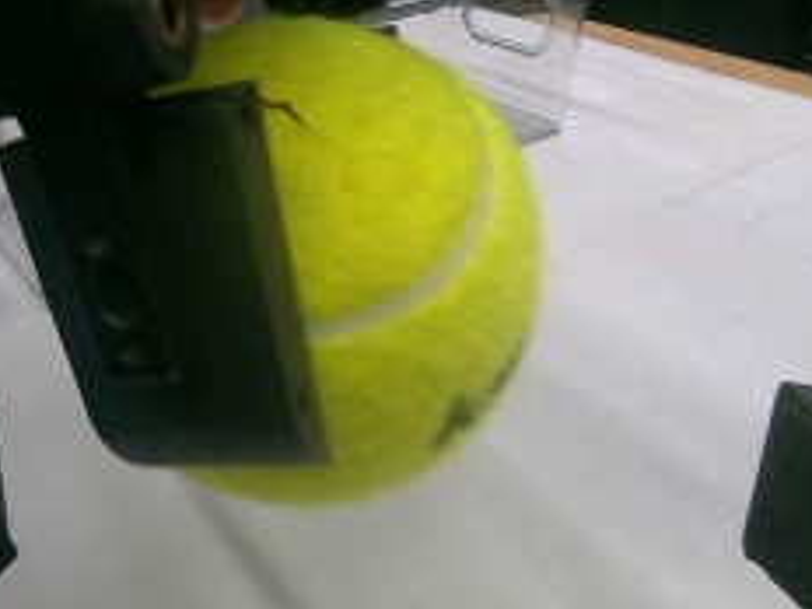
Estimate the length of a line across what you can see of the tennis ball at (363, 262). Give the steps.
Physical span ≈ 5.7 cm
Opposite edges: (359, 28), (368, 493)
Span in pixels = √((368 - 359)² + (493 - 28)²) = 465 px
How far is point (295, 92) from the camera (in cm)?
8.5
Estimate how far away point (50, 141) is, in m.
0.063
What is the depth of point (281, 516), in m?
0.178
